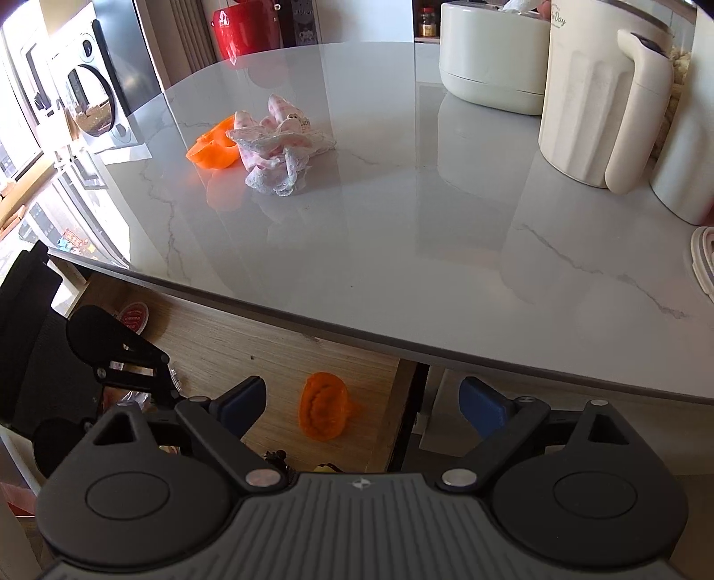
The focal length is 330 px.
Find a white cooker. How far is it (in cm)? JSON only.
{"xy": [490, 62], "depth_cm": 23.0}
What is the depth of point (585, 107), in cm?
15.3
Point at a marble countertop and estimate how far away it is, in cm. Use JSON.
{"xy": [402, 232], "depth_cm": 18.3}
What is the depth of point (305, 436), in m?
0.290
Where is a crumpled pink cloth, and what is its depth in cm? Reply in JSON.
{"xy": [276, 142], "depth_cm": 19.0}
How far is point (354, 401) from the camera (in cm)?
30.3
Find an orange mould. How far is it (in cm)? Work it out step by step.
Location: (323, 413)
Edge pixels: (314, 440), (336, 375)
Span in pixels = sqrt((336 - 314)^2 + (440 - 375)^2) = 69 px
True span ≈ 6.4 cm
Distance from the camera = focal length * true span / span in pixels = 330 * 6.4 / 69 = 30.6 cm
